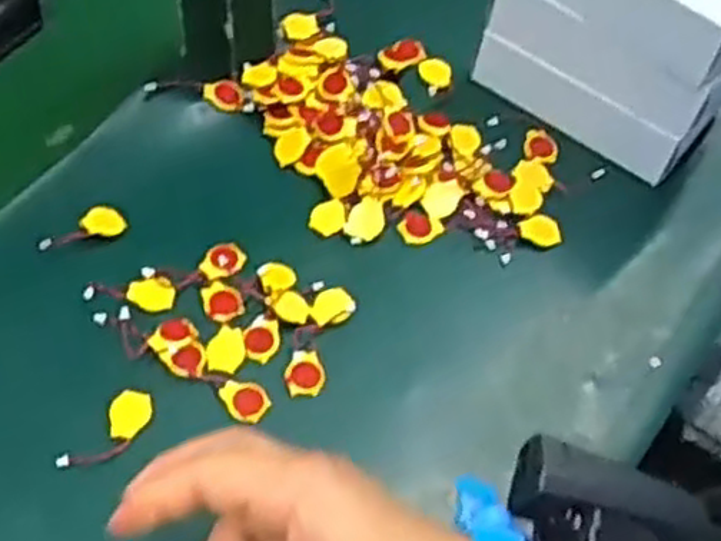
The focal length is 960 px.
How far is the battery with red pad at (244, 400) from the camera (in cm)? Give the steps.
Edges: (219, 400), (270, 400)
Real span ~ 2.6 cm
Span in the image = 270 - 219 = 51 px
Depth = focal length * real span / span in the image = 960 * 2.6 / 51 = 48.9 cm
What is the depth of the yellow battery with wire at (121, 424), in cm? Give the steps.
Edges: (140, 390), (64, 470)
Real span ~ 5.4 cm
Span in the image = sqrt((140 - 64)**2 + (470 - 390)**2) = 110 px
Depth = focal length * real span / span in the image = 960 * 5.4 / 110 = 47.1 cm
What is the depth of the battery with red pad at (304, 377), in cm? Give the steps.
Edges: (304, 351), (304, 397)
Real span ~ 2.4 cm
Span in the image = 397 - 351 = 46 px
Depth = focal length * real span / span in the image = 960 * 2.4 / 46 = 50.1 cm
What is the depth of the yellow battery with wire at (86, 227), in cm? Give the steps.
Edges: (37, 243), (128, 228)
Real span ~ 5.0 cm
Span in the image = sqrt((128 - 37)**2 + (243 - 228)**2) = 92 px
Depth = focal length * real span / span in the image = 960 * 5.0 / 92 = 52.2 cm
